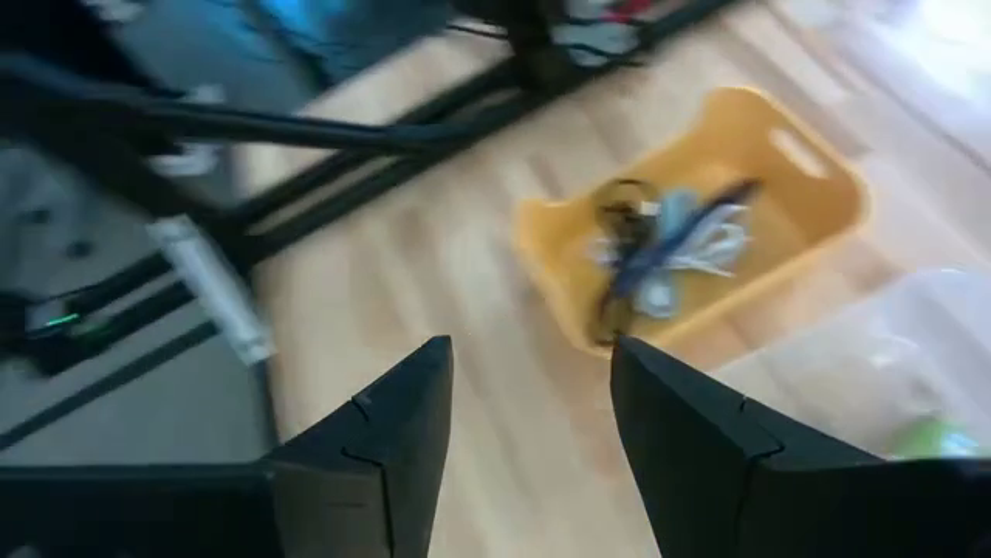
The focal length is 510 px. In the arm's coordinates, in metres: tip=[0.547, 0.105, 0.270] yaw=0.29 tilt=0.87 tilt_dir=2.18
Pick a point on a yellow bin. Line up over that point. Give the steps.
Yellow bin: at (748, 141)
Where the gripper would land: (649, 474)
Error right in the picture ≈ 0.105 m
Error up in the picture ≈ 0.235 m
Picture right, in the arm's axes = (cos(yaw), sin(yaw)) = (cos(0.29), sin(0.29)) = (0.958, 0.286)
Picture up, in the arm's axes = (-sin(yaw), cos(yaw)) = (-0.286, 0.958)
Move = error right * picture right + error up * picture up = 0.105 * (0.958, 0.286) + 0.235 * (-0.286, 0.958) = (0.033, 0.255) m
Target = tip + move = (0.547, 0.105) + (0.033, 0.255) = (0.580, 0.360) m
Length of the move = sqrt(0.033^2 + 0.255^2) = 0.257 m
Lined up before moving (within 0.02 m)? 0.257 >= 0.02, so no
